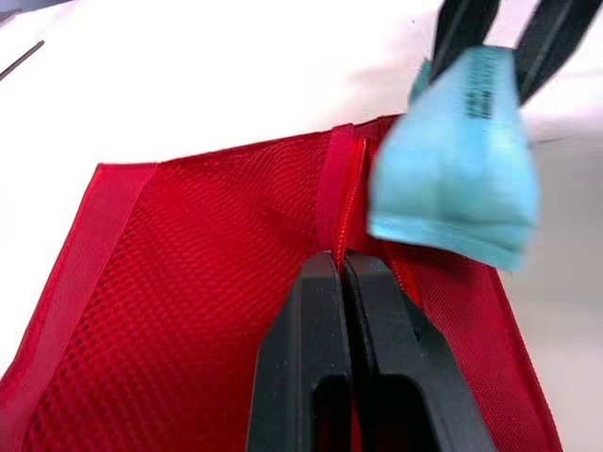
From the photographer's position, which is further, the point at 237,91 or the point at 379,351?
the point at 237,91

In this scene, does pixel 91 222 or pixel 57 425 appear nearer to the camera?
pixel 57 425

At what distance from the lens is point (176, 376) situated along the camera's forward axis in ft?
0.352

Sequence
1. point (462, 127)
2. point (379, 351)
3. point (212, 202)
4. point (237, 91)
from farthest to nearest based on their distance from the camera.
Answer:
1. point (237, 91)
2. point (212, 202)
3. point (462, 127)
4. point (379, 351)

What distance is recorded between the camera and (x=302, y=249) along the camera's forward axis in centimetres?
11.8

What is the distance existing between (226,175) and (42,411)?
0.341ft

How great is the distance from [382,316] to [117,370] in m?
0.090

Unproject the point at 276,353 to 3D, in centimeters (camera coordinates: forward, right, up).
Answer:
(6.1, -0.4, -2.1)

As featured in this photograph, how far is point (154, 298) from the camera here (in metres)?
0.126

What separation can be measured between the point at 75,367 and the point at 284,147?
4.27 inches

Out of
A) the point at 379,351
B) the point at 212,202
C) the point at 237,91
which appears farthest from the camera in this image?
the point at 237,91

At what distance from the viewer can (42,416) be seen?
0.363ft

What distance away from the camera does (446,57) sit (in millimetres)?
133

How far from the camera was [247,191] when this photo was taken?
0.149 metres

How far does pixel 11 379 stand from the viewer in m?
0.130

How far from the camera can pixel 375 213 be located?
102 millimetres

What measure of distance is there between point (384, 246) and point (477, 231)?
2.6cm

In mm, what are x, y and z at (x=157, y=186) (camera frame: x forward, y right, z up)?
(169, -67, 18)

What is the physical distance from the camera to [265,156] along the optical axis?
0.156m

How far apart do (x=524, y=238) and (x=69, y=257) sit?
17.5 centimetres

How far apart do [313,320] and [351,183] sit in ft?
0.198

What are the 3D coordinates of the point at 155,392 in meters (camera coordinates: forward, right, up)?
(0.106, -0.042, -0.048)

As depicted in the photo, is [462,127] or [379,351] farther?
[462,127]
